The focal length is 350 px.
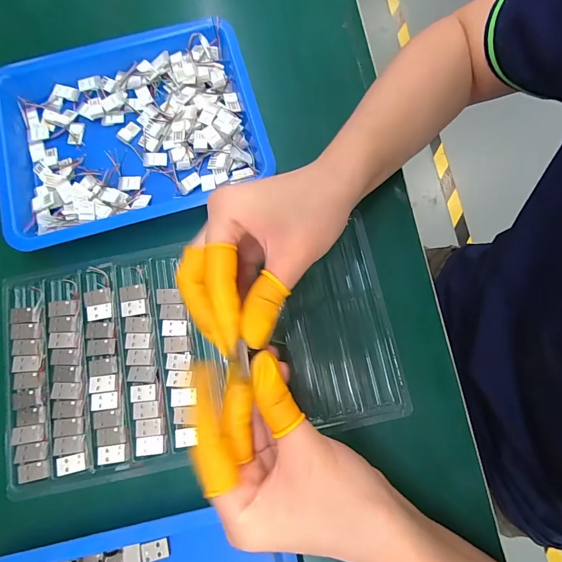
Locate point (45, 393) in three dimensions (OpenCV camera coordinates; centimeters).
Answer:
(-17.3, 8.3, 26.0)

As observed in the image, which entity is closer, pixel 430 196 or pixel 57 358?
pixel 57 358

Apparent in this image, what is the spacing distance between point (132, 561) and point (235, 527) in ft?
0.430

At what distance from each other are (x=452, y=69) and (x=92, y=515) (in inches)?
16.29

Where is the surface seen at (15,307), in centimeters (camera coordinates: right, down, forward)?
(-20.7, 2.1, 27.5)

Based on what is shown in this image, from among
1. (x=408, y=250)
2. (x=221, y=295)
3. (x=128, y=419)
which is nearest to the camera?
(x=221, y=295)

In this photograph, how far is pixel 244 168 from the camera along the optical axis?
29.4cm

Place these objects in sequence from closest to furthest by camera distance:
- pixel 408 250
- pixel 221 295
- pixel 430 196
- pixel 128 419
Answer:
1. pixel 221 295
2. pixel 128 419
3. pixel 408 250
4. pixel 430 196

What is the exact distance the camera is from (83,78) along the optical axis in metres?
0.321

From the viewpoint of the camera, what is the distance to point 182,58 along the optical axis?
31.3cm

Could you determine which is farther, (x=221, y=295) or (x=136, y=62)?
(x=136, y=62)

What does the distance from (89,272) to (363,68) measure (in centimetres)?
30.6

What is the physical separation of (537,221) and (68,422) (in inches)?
15.07

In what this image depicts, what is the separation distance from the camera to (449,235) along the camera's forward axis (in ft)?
3.598

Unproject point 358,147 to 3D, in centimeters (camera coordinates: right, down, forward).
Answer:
(4.7, -8.1, 20.8)

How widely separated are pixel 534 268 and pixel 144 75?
369mm

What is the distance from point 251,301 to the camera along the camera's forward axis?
0.187 m

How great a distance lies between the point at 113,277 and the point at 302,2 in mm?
322

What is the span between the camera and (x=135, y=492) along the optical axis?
244 millimetres

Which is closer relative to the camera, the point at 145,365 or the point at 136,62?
the point at 145,365

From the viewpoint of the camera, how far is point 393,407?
253 mm

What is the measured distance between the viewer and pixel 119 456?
251 mm

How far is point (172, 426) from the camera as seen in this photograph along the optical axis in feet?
0.837
